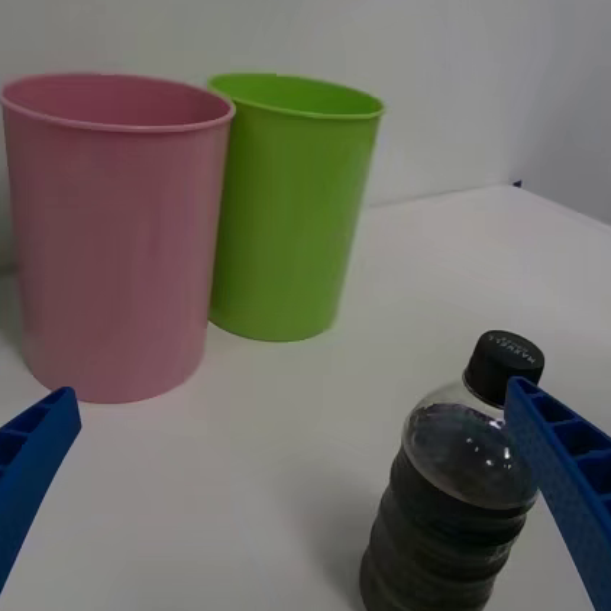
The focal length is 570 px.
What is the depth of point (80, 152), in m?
0.344
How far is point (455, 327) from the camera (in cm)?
60.6
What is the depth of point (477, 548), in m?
0.264
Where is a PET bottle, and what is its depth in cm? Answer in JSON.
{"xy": [452, 497], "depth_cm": 25.5}
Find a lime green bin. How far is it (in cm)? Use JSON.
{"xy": [293, 204], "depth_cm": 47.8}
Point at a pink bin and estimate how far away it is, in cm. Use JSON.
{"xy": [115, 233], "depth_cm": 37.3}
